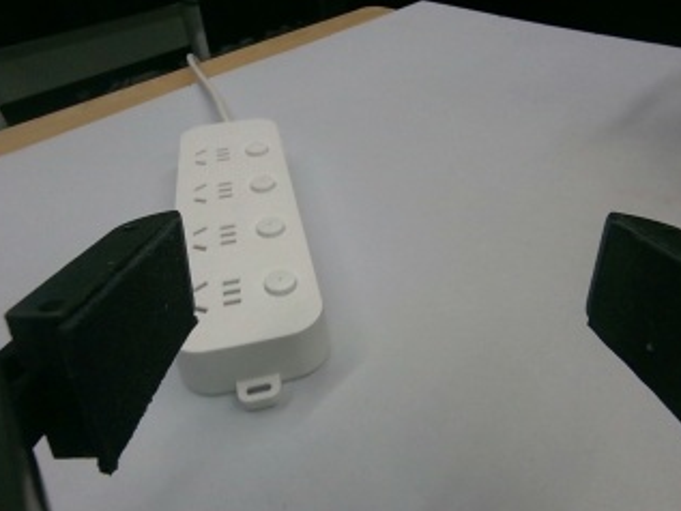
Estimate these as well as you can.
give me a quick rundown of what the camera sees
A white power strip with four rows of sockets and round buttons lies on a pale tabletop, its cord running off toward the far edge. Two black gripper fingers show at the left and right sides. The table has a tan edge and the background behind it is dark.

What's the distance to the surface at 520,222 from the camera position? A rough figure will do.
291 millimeters.

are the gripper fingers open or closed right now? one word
Open

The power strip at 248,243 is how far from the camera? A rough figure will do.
241 millimeters.

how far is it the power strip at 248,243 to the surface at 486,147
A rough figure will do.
217 millimeters.

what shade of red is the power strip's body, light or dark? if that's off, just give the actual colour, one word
White

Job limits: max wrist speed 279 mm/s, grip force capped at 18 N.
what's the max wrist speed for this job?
The max wrist speed is 279 mm/s.

